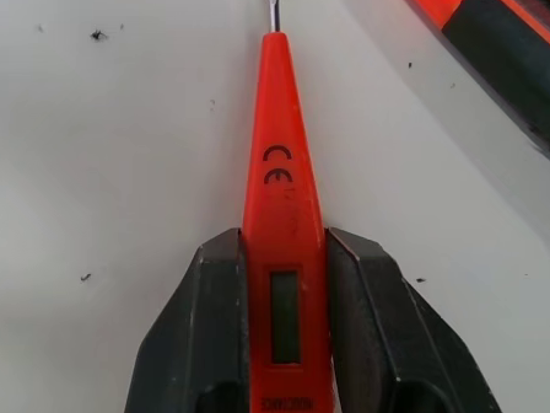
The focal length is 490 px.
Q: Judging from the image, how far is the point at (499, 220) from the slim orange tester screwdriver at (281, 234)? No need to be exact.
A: 0.05 meters
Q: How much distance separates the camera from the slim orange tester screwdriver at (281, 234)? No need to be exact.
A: 0.09 meters
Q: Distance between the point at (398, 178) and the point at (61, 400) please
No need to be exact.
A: 0.08 meters
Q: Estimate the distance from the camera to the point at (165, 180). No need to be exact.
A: 0.10 meters
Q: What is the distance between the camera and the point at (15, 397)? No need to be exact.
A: 0.09 meters
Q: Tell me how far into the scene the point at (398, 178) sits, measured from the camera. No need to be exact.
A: 0.10 meters
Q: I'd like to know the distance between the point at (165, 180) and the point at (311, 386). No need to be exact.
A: 0.05 meters
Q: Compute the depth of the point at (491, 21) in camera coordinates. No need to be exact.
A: 0.10 meters
